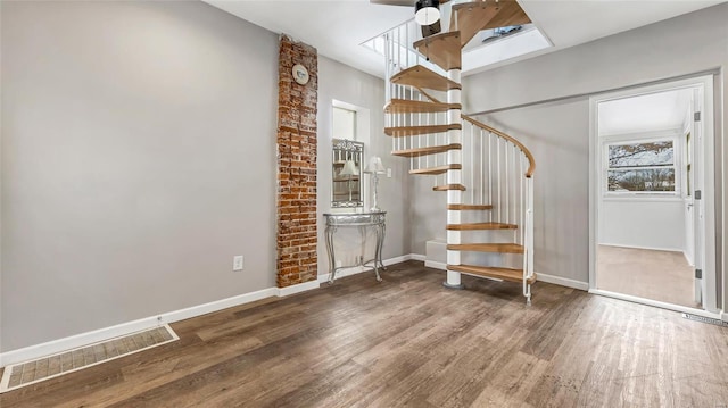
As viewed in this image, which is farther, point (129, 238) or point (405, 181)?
point (405, 181)

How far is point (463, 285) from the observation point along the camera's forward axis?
3434 mm

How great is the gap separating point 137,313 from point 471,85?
4.27 m

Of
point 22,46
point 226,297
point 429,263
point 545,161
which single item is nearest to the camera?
point 22,46

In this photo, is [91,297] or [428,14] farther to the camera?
[428,14]

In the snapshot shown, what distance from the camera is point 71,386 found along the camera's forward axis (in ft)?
5.35

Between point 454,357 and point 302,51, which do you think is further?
point 302,51

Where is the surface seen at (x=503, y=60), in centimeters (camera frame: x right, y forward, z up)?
(164, 355, 169)

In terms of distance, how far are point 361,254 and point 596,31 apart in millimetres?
3459

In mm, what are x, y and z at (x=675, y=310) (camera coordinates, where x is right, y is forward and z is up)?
(2750, 2664, -945)

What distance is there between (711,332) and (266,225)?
3.77 m

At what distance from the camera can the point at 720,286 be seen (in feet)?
8.27

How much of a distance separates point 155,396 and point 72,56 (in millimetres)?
2216

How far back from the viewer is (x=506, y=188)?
146 inches

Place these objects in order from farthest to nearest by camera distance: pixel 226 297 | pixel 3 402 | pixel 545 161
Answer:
pixel 545 161
pixel 226 297
pixel 3 402

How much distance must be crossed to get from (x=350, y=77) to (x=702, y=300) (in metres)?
4.20

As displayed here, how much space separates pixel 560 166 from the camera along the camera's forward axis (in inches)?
133

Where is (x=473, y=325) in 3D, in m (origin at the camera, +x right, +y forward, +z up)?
(0.87, 2.39, -0.97)

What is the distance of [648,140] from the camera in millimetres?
5844

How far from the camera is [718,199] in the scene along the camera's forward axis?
2541 millimetres

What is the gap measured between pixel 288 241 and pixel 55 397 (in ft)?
6.20

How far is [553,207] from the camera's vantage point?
3.42m

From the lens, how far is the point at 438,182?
4.40m
